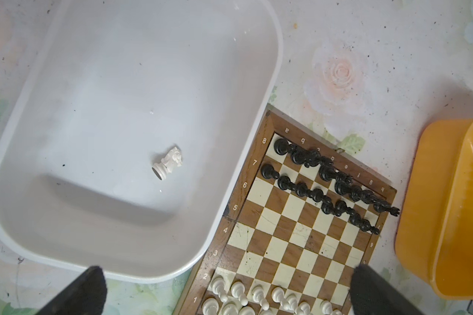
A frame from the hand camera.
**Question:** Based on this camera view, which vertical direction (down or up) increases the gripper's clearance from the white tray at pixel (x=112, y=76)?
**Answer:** down

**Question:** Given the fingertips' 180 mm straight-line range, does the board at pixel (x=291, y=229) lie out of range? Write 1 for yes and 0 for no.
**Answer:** 1

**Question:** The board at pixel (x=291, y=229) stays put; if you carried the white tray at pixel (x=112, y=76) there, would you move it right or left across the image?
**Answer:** right

